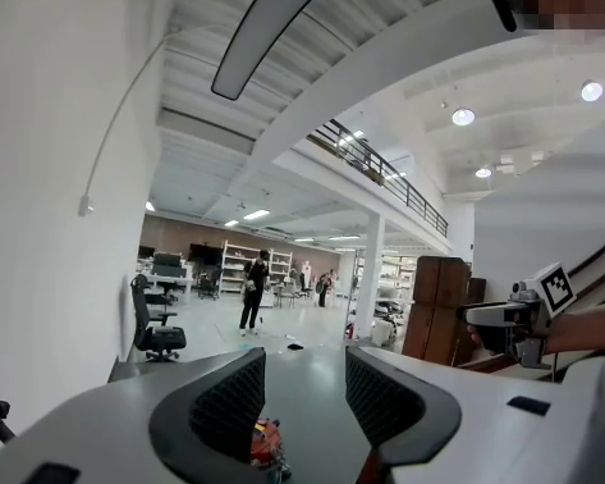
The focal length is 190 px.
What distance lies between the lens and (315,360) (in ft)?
7.064

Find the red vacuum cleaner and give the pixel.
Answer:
(266, 439)

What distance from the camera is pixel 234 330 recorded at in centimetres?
341.1

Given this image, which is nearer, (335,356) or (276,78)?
(276,78)

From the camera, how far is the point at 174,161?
9.083 ft

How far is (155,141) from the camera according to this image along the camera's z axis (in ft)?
6.044

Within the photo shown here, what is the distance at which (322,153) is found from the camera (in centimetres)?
253.4

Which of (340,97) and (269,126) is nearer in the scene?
(340,97)

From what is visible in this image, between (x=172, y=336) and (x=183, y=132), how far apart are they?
2.227m

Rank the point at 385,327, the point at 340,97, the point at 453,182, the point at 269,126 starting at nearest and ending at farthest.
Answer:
the point at 340,97, the point at 269,126, the point at 385,327, the point at 453,182

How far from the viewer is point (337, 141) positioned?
10.254 ft

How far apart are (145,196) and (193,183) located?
1.752 meters

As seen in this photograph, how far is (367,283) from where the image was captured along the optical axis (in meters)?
3.359

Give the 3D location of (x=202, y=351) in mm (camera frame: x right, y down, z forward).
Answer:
(-1477, 1595, 2405)

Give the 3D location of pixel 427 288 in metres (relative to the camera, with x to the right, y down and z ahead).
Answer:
(0.405, 0.148, 0.544)

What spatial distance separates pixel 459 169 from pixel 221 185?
317.42 inches

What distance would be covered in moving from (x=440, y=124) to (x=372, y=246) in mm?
4345

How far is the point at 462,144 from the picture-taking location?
4.653 m
